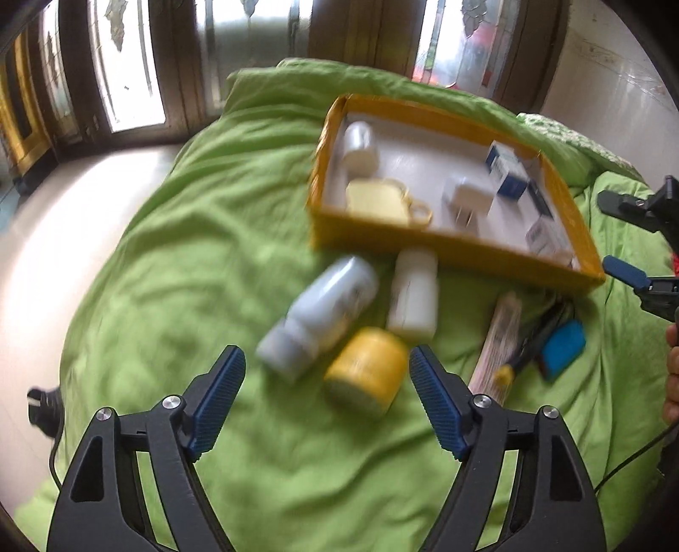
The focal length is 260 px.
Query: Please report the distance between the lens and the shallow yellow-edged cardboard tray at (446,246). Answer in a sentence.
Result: The distance from the camera to the shallow yellow-edged cardboard tray at (446,246) is 0.165 meters.
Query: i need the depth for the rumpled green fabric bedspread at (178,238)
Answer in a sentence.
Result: The estimated depth of the rumpled green fabric bedspread at (178,238) from the camera is 0.176 meters.
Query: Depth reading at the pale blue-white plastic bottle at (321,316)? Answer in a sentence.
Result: The image puts the pale blue-white plastic bottle at (321,316) at a depth of 0.139 meters.
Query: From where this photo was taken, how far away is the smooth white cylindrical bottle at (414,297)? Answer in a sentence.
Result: The camera's distance to the smooth white cylindrical bottle at (414,297) comes out to 0.155 meters.
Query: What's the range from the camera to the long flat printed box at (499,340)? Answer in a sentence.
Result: As far as I can tell, the long flat printed box at (499,340) is 0.158 meters from the camera.
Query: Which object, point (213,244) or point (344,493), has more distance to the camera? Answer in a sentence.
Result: Seen from the camera, of point (213,244) and point (344,493) the further one is point (213,244).
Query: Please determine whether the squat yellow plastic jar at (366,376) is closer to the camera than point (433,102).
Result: Yes
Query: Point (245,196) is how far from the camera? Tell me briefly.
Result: Point (245,196) has a depth from the camera of 0.199 meters.
